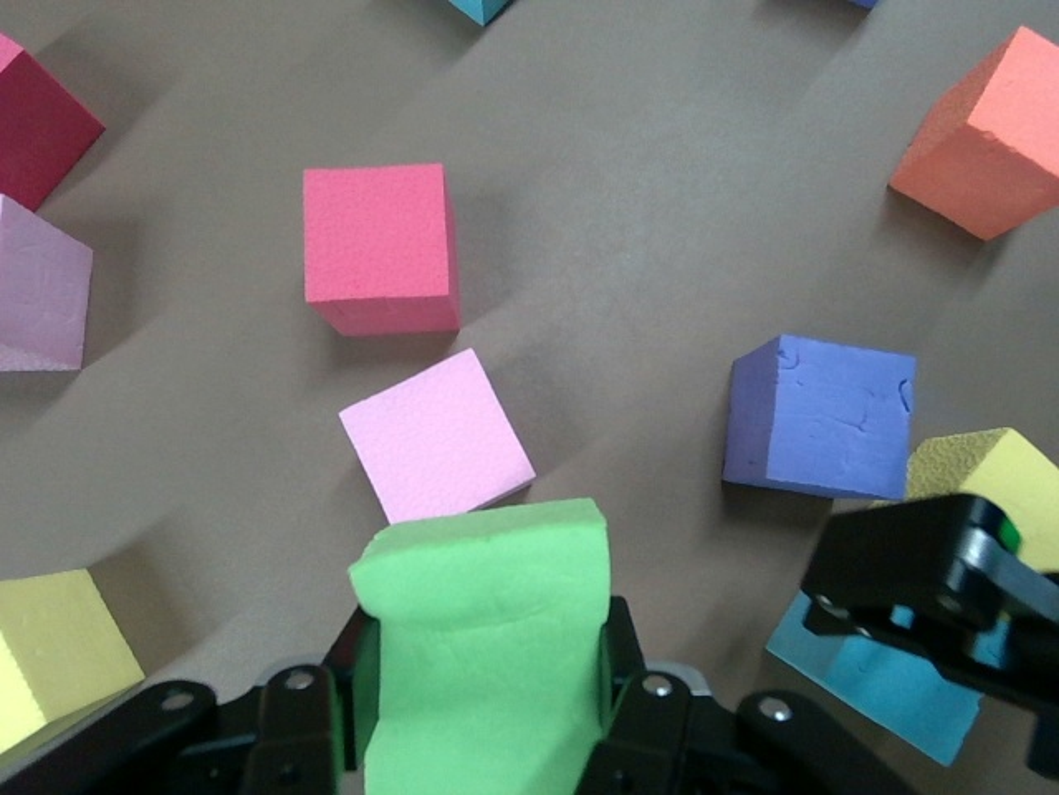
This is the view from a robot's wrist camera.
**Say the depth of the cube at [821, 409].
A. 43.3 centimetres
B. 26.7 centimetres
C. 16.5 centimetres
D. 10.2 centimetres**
B.

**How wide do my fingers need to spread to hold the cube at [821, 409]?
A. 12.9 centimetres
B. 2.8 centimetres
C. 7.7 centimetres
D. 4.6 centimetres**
C.

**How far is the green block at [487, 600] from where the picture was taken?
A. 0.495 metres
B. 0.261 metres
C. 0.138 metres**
C.

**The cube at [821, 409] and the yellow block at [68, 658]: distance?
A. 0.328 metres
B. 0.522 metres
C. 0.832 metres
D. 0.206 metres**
A.

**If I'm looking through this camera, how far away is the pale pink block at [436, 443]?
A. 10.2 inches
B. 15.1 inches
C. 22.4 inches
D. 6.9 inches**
A.

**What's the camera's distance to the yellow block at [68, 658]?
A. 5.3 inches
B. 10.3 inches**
B.

